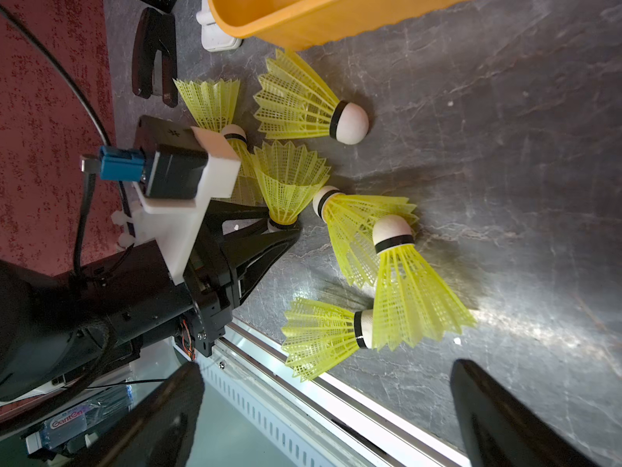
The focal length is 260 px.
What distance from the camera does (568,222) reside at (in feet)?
0.435

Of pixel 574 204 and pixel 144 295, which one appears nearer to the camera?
pixel 574 204

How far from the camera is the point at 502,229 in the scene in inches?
5.99

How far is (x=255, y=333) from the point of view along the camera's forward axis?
0.331m

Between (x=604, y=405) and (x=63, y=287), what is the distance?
0.300 m

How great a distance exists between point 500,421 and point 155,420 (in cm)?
9.4

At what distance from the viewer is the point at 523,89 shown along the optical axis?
0.450 ft

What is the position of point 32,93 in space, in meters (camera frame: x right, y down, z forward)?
(-0.511, -0.240, 0.506)

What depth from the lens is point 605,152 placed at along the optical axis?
120 mm

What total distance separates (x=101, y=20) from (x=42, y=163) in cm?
29.8

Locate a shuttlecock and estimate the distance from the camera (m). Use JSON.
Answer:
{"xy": [288, 182], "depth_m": 0.213}

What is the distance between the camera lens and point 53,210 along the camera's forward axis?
0.551 m

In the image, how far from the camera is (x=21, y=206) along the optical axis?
520mm

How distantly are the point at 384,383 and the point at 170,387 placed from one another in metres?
0.189

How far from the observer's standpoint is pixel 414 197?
18.4 cm

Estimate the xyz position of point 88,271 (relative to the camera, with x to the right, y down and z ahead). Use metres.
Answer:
(-0.143, 0.023, 0.178)

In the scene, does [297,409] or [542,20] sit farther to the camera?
[297,409]

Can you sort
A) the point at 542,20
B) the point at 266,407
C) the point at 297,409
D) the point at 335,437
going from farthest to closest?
the point at 266,407
the point at 297,409
the point at 335,437
the point at 542,20
